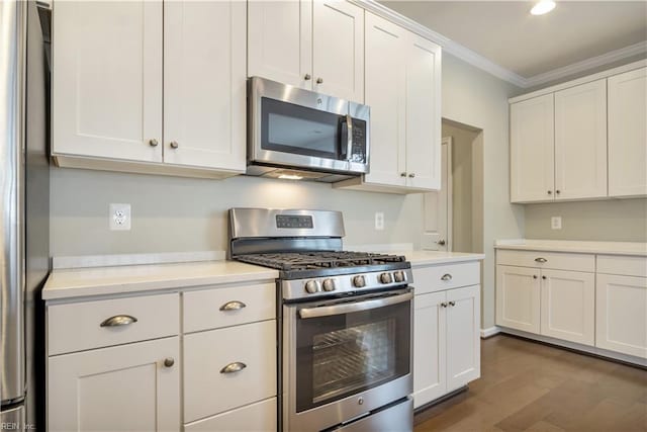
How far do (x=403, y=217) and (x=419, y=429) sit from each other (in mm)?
1450

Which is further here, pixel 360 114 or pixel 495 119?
pixel 495 119

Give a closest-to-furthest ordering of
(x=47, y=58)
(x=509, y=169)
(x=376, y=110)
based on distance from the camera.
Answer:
(x=47, y=58), (x=376, y=110), (x=509, y=169)

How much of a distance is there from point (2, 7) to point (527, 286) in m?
3.93

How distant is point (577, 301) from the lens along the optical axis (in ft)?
10.2

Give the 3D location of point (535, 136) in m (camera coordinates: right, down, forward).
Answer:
(2.15, -0.81, 3.66)

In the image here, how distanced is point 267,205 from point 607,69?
356 centimetres

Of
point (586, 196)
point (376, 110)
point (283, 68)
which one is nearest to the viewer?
point (283, 68)

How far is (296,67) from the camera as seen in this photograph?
6.21 ft

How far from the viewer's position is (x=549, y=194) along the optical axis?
355cm

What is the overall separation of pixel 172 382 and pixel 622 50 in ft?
14.3

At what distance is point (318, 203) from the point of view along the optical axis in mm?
2355

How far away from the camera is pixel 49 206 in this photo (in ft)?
4.94

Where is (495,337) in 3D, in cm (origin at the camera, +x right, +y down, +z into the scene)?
(173, 122, 362)

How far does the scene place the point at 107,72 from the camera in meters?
1.41

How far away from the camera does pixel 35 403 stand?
1.08 metres

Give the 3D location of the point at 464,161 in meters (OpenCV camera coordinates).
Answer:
(1.52, -0.59, 3.90)

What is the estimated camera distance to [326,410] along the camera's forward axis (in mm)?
1546

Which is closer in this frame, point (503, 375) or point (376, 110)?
point (376, 110)

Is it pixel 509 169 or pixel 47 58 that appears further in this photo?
pixel 509 169

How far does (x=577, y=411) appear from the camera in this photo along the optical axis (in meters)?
2.17

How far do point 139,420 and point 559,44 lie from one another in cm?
398

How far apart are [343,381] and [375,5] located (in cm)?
211
